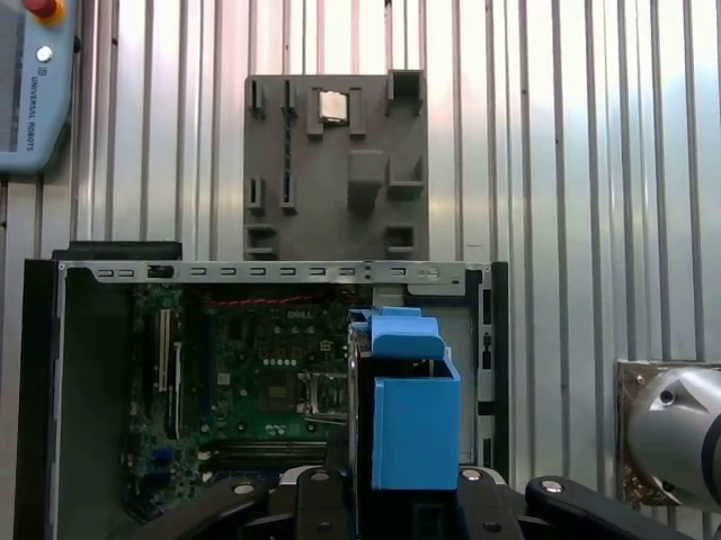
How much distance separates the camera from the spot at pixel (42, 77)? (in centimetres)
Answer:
Approx. 47.2 cm
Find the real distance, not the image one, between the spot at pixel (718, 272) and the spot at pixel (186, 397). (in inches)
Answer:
Approx. 23.7 in
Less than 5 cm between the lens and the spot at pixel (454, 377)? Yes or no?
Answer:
No
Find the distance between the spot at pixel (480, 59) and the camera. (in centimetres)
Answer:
Approx. 52.3 cm
